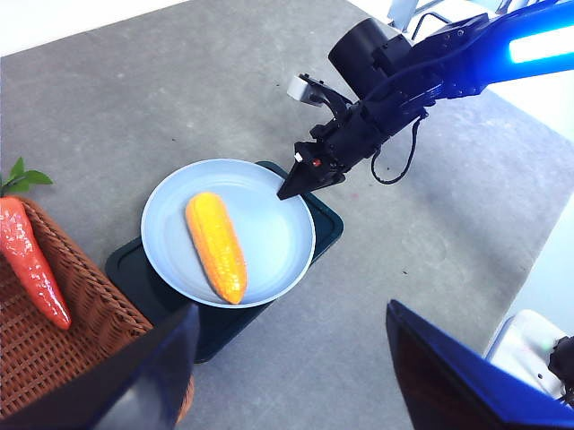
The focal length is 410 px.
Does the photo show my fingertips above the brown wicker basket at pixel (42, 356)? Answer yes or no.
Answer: yes
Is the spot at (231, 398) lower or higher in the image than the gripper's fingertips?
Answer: lower
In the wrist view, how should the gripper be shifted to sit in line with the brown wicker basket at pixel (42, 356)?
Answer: left: 23.9 centimetres and down: 19.0 centimetres
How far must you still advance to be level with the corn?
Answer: 32.5 centimetres
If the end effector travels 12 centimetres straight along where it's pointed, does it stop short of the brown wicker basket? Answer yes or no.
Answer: yes
